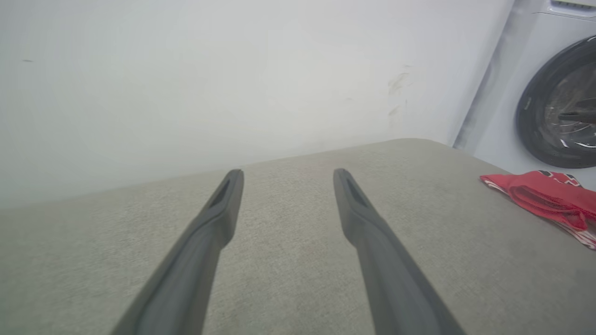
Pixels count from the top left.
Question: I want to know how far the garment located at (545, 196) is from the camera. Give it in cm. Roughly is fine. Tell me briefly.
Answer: 32 centimetres, roughly.

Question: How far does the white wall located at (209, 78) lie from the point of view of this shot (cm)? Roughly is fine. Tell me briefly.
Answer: About 45 centimetres from the camera.

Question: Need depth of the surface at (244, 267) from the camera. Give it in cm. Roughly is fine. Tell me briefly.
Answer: Depth: 21 centimetres.

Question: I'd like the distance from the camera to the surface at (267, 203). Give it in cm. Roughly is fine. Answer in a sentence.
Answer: I'd estimate 29 centimetres.

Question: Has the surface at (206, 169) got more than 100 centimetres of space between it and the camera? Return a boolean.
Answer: False

